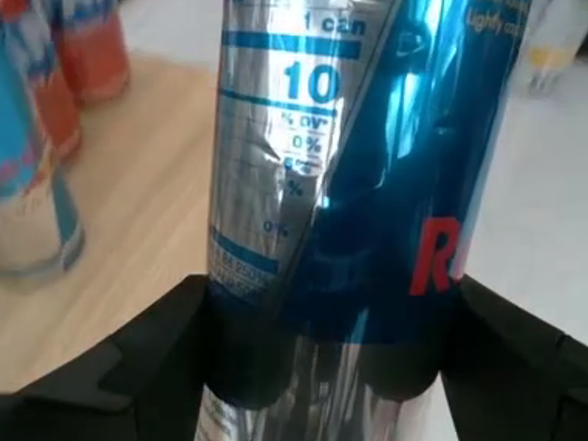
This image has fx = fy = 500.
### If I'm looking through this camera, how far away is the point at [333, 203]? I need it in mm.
About 74 millimeters

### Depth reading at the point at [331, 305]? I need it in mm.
About 79 millimeters

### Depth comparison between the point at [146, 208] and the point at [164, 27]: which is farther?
The point at [164, 27]

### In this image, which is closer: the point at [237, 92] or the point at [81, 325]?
The point at [237, 92]

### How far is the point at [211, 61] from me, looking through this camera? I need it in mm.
About 449 millimeters

